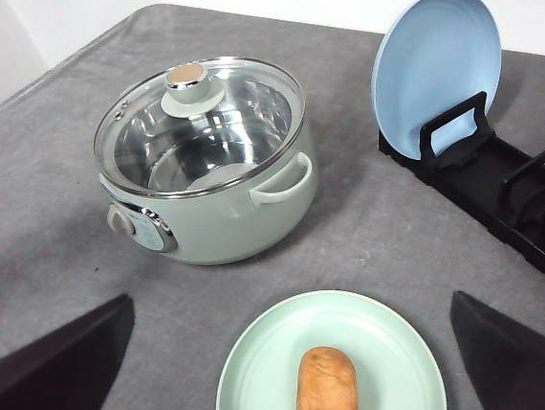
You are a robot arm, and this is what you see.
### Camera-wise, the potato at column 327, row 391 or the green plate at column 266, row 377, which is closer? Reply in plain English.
Between the potato at column 327, row 391 and the green plate at column 266, row 377, the one more in the foreground is the potato.

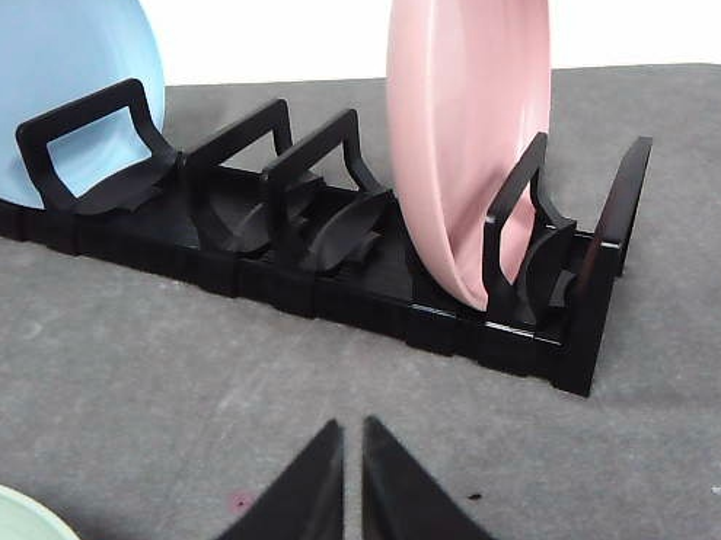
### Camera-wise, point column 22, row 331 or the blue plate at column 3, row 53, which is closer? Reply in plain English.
Between point column 22, row 331 and the blue plate at column 3, row 53, the one more in the foreground is point column 22, row 331.

